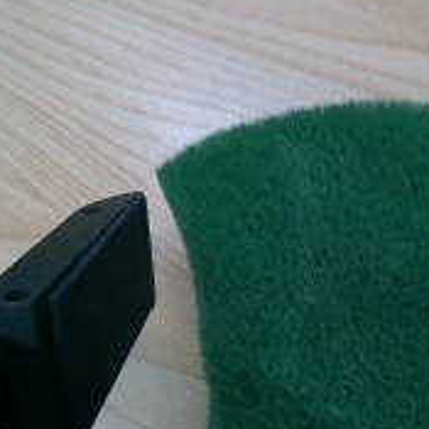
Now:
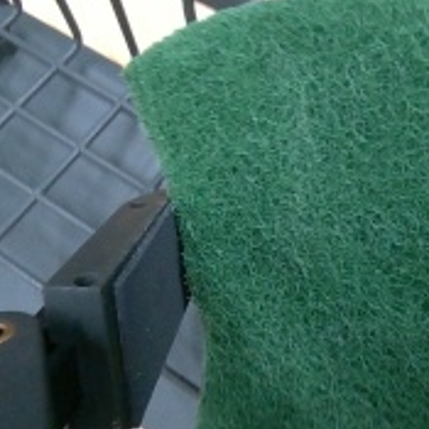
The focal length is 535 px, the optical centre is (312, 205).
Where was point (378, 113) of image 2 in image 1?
moved
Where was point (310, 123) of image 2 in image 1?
moved
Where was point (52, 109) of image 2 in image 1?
out of view
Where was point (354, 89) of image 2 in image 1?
moved
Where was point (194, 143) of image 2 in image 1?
moved
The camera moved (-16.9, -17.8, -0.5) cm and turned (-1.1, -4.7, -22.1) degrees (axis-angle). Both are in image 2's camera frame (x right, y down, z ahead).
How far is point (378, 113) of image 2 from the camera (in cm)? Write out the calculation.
Match in image 1: it moved, so can't triangulate
Depth ~ 7.4 cm
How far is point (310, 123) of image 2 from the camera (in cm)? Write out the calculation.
Match in image 1: it moved, so can't triangulate
Depth ~ 7.5 cm
